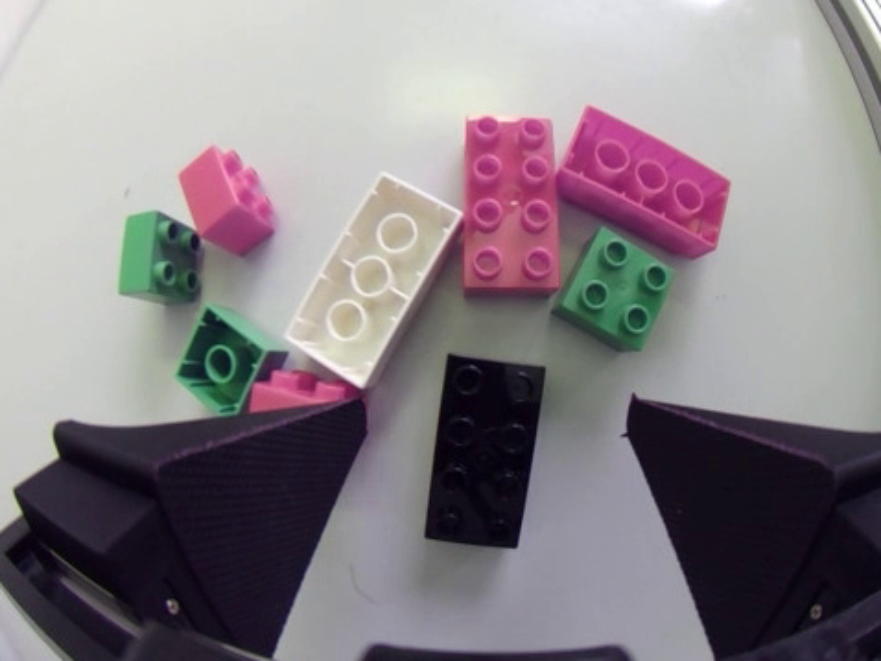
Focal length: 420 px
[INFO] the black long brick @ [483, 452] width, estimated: 0.030m.
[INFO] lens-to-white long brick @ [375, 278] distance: 0.130m.
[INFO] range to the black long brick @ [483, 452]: 0.123m.
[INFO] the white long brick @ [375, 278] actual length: 0.063m.
